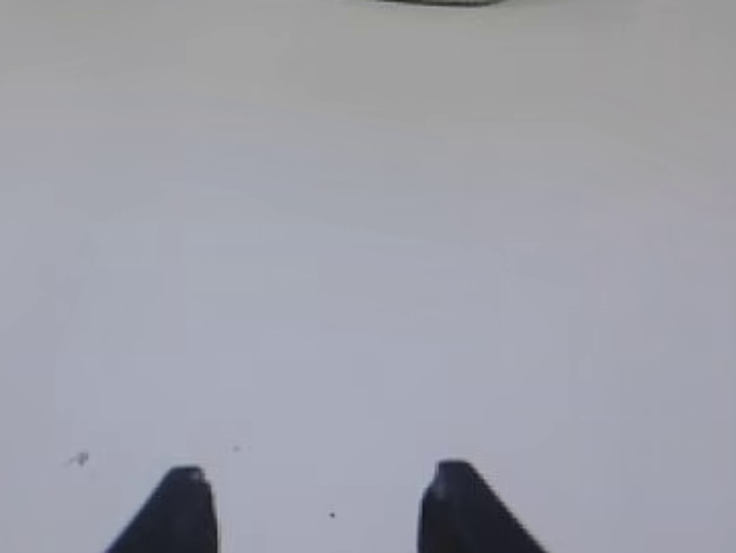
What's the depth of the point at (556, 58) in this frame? 525 mm
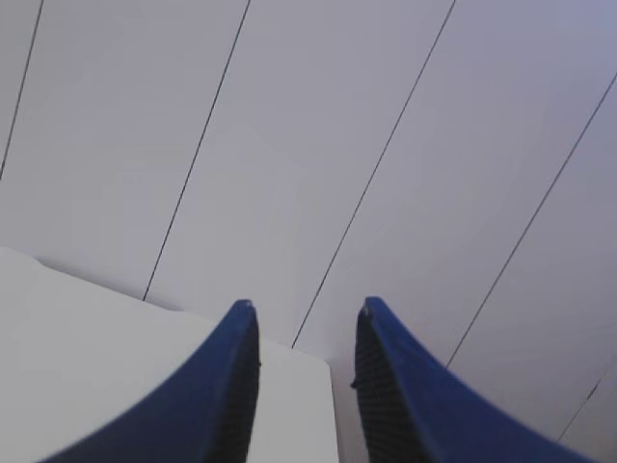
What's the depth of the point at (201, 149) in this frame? 1073 mm
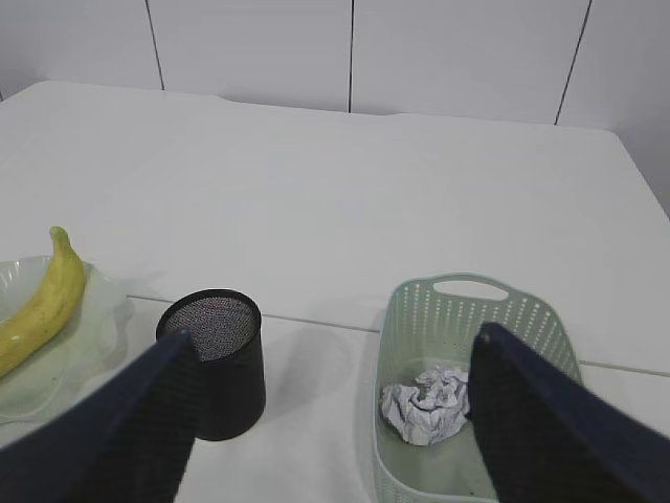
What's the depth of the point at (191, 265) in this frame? 645 mm
